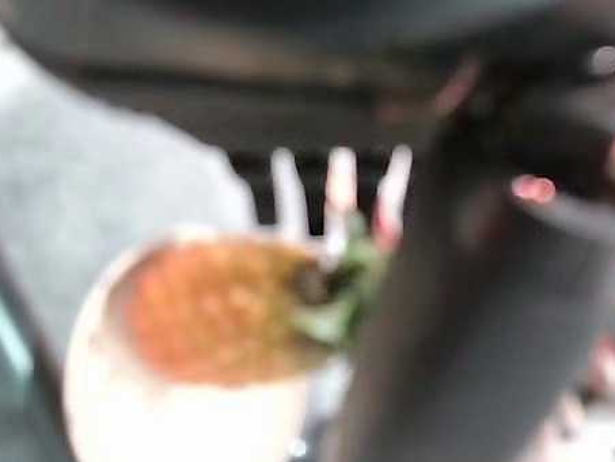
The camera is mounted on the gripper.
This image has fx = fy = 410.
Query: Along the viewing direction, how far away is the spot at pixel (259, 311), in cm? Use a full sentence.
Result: From where the picture was taken, the spot at pixel (259, 311) is about 11.7 cm away.
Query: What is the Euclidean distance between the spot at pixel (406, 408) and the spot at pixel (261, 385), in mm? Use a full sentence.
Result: Going straight from the spot at pixel (406, 408) to the spot at pixel (261, 385) covers 87 mm.
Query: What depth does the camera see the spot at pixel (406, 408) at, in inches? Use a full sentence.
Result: Looking through the camera, the spot at pixel (406, 408) is about 2.4 in away.
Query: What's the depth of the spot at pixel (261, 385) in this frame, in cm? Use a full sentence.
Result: The distance between the lens and the spot at pixel (261, 385) is 13.7 cm.
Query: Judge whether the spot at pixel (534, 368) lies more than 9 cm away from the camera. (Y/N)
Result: N
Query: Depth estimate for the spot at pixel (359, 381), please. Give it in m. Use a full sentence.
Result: From the viewpoint of this photo, the spot at pixel (359, 381) is 0.069 m away.
